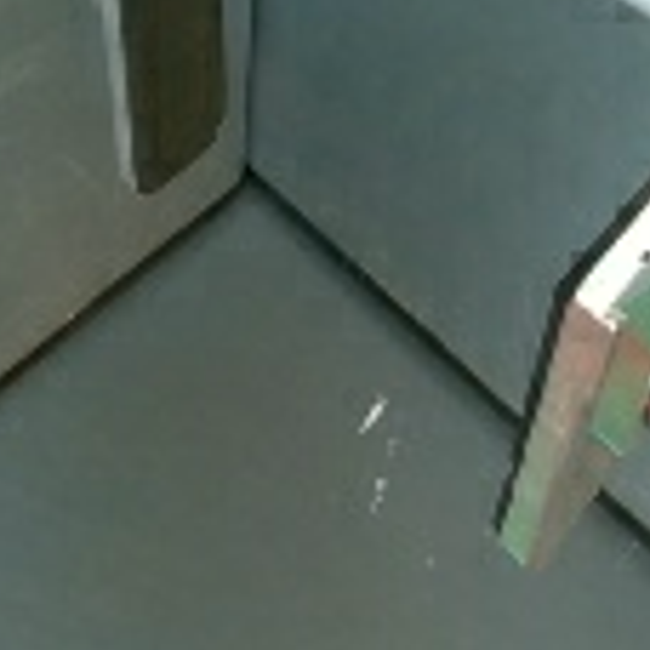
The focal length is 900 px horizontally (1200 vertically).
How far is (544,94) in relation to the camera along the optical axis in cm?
38.0

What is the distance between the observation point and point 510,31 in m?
0.390

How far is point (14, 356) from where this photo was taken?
0.373 m

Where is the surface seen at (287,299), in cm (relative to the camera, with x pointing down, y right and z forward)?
(-0.8, -1.7, 41.1)

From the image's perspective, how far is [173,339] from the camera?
39.4 cm

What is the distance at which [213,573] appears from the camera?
0.331 m

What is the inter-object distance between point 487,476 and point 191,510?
12.0 centimetres

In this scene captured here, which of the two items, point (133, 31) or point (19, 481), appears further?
point (19, 481)

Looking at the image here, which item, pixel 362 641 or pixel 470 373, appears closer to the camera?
pixel 362 641

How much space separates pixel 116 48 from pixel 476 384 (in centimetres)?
25.4

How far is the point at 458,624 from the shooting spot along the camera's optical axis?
0.325 m

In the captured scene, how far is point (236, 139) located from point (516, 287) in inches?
5.84

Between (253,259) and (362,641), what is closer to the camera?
(362,641)

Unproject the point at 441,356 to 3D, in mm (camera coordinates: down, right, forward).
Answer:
(11, 51, 397)

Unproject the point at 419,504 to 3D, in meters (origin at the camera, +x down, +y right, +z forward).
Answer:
(0.054, 0.037, 0.353)

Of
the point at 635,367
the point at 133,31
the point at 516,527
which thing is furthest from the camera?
the point at 133,31

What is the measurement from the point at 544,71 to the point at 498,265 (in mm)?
61

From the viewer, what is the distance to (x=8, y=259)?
1.224ft

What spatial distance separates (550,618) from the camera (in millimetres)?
329

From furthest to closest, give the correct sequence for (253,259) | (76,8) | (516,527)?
(253,259)
(76,8)
(516,527)

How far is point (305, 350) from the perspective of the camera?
0.395 metres

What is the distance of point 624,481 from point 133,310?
0.706 feet

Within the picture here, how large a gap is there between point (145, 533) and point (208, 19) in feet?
0.650
